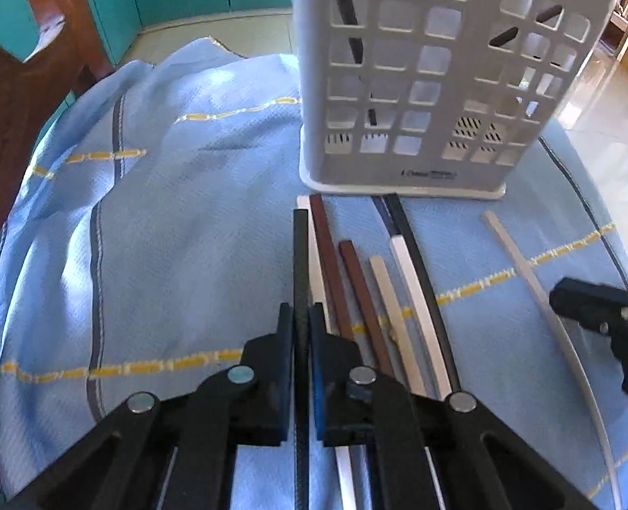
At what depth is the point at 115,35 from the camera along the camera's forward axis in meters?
0.835

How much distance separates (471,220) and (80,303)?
227mm

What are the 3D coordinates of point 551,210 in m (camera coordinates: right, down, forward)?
(0.168, -0.028, 0.181)

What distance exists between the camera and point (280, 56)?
0.770ft

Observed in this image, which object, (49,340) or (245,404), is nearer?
(245,404)

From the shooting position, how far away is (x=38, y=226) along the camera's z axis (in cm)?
15.3

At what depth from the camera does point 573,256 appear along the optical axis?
16.5cm

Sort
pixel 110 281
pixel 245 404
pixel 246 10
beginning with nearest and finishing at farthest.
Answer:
pixel 245 404, pixel 110 281, pixel 246 10

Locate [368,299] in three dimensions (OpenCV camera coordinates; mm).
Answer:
(26, 21, 153)

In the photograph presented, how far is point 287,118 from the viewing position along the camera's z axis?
0.666 ft

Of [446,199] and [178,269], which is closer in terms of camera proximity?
[178,269]

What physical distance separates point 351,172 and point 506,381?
0.460 ft

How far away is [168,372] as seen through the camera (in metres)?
0.127

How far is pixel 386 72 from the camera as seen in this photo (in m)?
0.111

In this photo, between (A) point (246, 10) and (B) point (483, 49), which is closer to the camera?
(B) point (483, 49)

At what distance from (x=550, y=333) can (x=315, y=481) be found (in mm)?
147

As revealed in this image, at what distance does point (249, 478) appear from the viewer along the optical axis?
4.45 inches

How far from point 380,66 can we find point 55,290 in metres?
0.201

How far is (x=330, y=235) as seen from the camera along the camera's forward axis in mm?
170

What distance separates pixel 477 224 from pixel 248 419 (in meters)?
0.167

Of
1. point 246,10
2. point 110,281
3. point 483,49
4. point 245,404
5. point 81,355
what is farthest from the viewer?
point 246,10

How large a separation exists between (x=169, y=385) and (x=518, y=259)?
0.648 ft

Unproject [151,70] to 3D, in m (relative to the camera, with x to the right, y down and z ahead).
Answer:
(-0.135, -0.153, 0.213)
